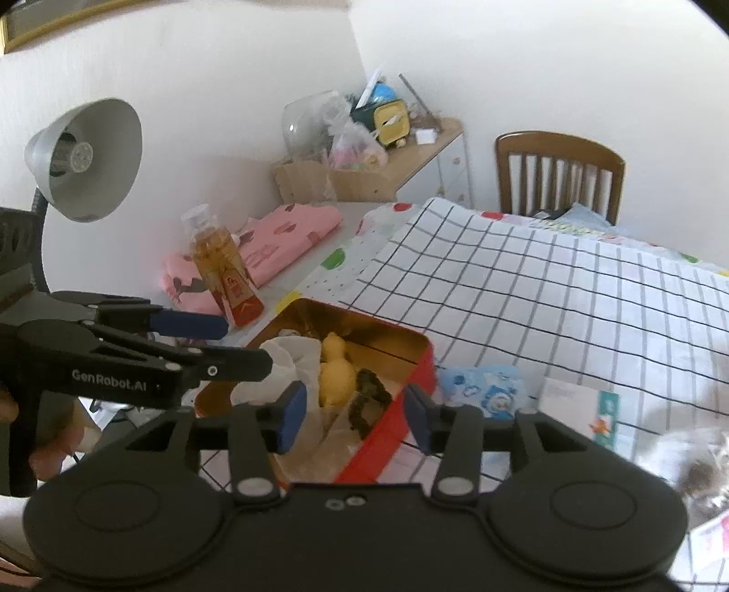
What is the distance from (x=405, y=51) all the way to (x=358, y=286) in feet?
3.351

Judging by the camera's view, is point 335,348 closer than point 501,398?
No

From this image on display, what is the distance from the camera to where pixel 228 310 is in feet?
1.562

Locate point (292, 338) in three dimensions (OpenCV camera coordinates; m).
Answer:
(-0.063, 0.026, 0.328)

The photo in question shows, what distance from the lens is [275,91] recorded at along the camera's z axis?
78.5 centimetres

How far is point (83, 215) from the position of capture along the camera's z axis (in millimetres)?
273

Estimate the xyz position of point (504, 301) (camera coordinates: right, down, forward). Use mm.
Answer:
(190, -14, 407)

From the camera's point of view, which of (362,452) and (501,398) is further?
(501,398)

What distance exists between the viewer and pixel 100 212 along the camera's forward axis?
0.298 m

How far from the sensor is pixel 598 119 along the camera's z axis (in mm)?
757

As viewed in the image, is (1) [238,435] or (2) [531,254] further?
(2) [531,254]

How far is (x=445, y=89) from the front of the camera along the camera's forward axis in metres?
0.989

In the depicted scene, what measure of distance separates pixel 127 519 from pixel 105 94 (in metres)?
0.777

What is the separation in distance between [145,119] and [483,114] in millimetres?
1038

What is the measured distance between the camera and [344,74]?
985 millimetres

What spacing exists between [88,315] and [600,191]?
1.200 metres

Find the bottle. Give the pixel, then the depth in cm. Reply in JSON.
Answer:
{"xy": [223, 269], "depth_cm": 44.2}

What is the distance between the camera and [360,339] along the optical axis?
391mm
